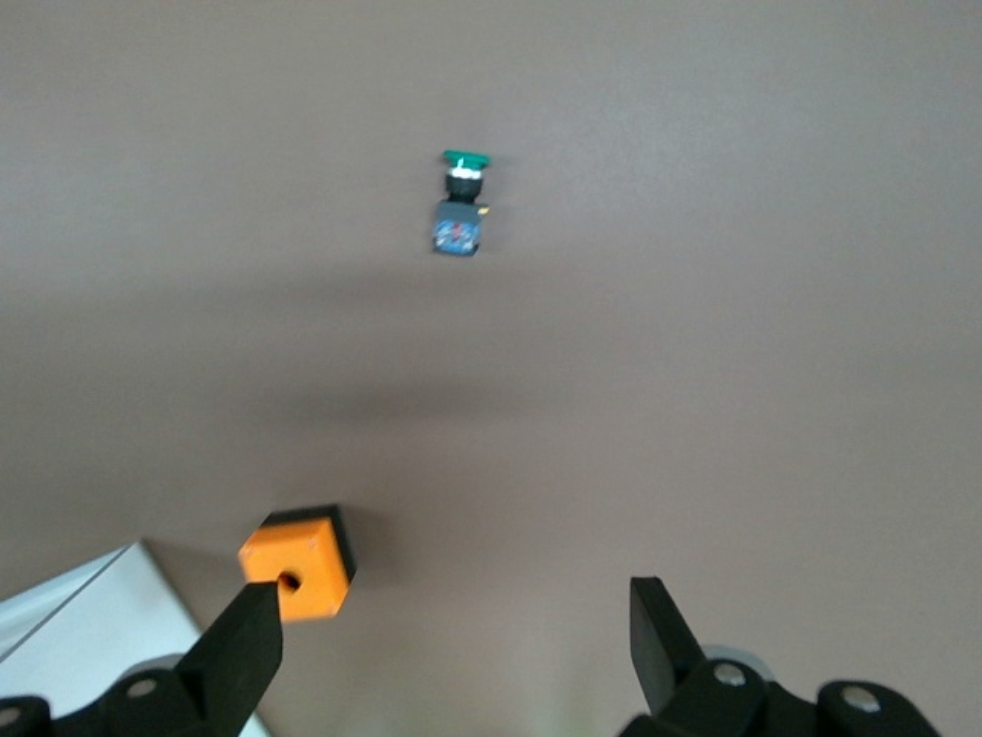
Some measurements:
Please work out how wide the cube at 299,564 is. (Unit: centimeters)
Best guess: 9.6 centimeters.

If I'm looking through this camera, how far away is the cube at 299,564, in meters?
Somewhere near 0.521 meters.

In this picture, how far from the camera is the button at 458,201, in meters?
It's 0.479 meters away.

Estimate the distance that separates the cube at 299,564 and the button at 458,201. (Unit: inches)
approx 13.4 inches

